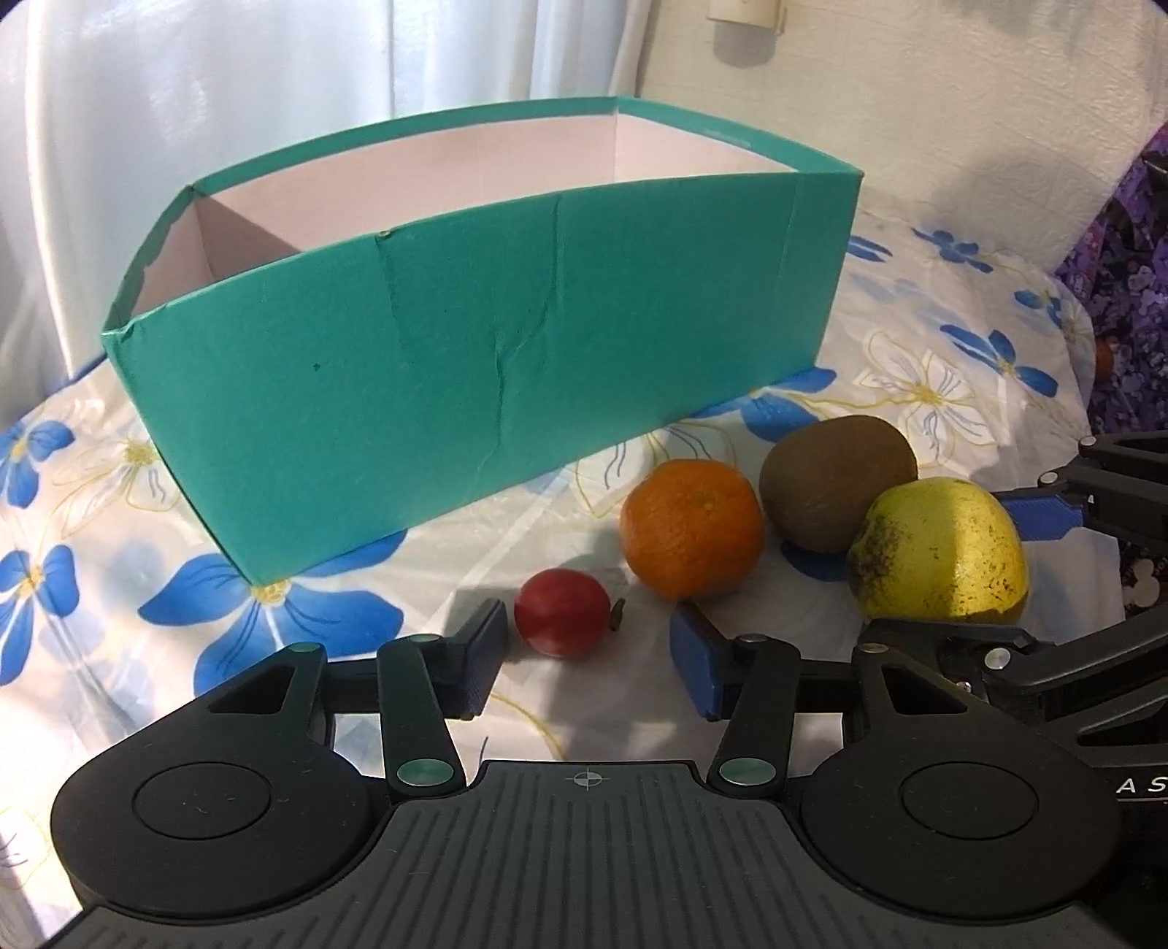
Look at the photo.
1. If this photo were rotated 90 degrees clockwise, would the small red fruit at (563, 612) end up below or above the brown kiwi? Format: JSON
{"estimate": "above"}
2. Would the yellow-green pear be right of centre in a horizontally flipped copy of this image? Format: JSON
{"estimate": "no"}
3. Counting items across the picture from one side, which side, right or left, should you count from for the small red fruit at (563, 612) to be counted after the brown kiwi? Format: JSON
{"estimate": "right"}
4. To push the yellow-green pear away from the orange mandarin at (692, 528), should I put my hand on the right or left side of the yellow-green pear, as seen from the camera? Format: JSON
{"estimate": "left"}
